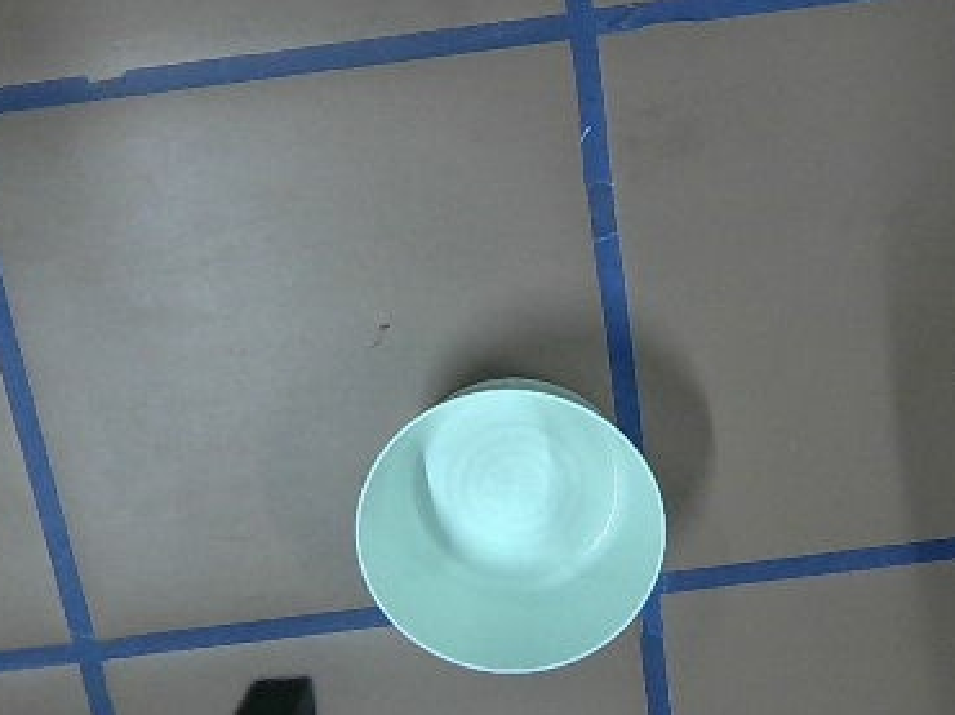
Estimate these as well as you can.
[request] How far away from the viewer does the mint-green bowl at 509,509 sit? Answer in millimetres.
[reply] Close to 503 mm.
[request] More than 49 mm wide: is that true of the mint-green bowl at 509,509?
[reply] Yep
